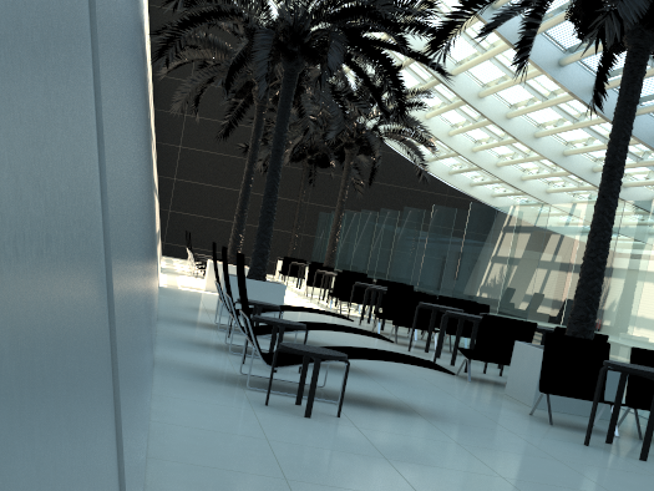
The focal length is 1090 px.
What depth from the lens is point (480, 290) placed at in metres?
20.8

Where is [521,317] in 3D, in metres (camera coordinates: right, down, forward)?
(3.14, 1.19, 17.97)

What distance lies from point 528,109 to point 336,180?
48.6 feet

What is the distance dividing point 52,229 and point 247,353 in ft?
34.7

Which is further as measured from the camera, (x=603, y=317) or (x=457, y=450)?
(x=603, y=317)

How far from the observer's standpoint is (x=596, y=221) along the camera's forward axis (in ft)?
41.8

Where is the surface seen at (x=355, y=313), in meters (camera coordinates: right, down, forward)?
(0.66, 1.59, 25.27)

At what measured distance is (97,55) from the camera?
339 cm

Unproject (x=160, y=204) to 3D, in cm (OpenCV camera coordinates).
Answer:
(-644, -154, 4201)

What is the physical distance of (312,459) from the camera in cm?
679

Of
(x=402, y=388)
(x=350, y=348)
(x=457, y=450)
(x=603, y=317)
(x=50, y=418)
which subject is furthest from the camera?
(x=603, y=317)

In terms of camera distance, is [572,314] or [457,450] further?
[572,314]

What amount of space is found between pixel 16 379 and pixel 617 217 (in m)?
14.5

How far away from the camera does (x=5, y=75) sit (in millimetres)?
1403

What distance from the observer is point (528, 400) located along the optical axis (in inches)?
482

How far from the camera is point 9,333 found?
1274mm

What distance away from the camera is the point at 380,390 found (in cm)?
1112

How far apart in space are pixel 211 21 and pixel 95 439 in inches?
644

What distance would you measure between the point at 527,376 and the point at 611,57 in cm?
449

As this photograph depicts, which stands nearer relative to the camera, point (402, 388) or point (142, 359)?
point (142, 359)

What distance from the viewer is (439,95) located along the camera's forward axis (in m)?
33.8

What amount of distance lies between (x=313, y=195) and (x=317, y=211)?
64 centimetres

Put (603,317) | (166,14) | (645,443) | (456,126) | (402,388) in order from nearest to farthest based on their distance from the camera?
(645,443), (402,388), (603,317), (456,126), (166,14)
